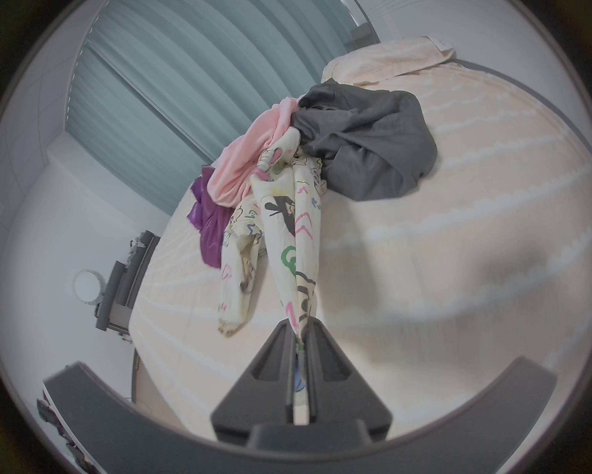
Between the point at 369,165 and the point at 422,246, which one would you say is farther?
the point at 369,165

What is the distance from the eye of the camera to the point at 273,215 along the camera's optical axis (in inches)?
4.72

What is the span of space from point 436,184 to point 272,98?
141.9 cm

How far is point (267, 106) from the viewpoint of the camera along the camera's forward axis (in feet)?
3.529

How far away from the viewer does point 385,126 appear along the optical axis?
14.4 centimetres

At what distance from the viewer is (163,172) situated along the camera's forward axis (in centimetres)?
158.3

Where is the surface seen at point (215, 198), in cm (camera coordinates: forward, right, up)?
(22.3, -12.2, 5.9)

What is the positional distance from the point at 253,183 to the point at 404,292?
0.556 ft

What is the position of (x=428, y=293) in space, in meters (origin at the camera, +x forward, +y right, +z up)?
(0.099, 0.106, -0.045)

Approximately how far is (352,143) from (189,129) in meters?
1.775

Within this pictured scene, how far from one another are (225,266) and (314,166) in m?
0.177

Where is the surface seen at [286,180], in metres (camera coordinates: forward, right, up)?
(0.151, -0.008, 0.055)

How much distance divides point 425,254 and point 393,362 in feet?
0.301

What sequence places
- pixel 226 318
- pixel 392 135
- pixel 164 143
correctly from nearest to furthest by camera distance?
pixel 392 135 < pixel 226 318 < pixel 164 143

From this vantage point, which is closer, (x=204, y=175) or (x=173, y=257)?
(x=204, y=175)

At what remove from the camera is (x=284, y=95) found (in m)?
1.003

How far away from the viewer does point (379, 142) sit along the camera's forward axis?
0.139 m

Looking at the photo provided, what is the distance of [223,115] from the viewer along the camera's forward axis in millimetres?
1125

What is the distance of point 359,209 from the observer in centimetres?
17.6

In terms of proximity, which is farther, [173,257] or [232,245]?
[173,257]

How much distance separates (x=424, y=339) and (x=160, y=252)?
1159 mm

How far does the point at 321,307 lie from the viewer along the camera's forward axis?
0.145 meters

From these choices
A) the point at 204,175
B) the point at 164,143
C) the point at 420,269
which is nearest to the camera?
the point at 420,269
